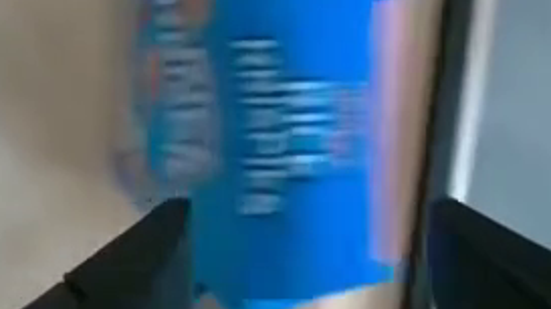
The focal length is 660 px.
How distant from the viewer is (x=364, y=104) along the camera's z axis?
13.5cm

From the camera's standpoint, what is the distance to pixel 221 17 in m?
0.133

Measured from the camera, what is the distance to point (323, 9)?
129mm

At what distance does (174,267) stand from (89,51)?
6.91 inches

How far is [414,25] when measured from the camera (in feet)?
1.487

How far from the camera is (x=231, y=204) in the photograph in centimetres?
13.9

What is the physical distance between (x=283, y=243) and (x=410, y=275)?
36.4cm

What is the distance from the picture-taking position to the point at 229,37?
0.133 m

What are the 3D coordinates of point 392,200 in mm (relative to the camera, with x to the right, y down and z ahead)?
(84, 33, 473)

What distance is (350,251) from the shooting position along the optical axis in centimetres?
13.9

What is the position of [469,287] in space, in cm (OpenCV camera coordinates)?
(2.6, 1.8, 8.9)

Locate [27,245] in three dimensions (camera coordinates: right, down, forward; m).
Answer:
(-0.092, 0.033, 0.241)

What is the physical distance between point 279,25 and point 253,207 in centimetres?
3.8

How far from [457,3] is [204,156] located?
0.352 m

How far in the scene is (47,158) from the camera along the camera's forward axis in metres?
0.238

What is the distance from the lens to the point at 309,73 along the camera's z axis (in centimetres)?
13.0

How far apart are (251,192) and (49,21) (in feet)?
0.436
